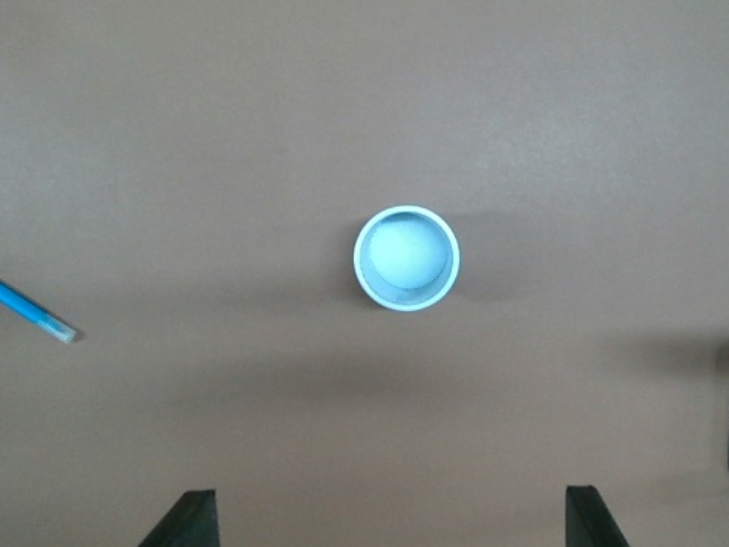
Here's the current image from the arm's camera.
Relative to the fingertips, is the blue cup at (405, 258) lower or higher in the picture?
Higher.
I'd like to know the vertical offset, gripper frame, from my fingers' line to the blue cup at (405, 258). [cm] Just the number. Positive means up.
3.5
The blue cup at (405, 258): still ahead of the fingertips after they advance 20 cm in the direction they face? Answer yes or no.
Yes.
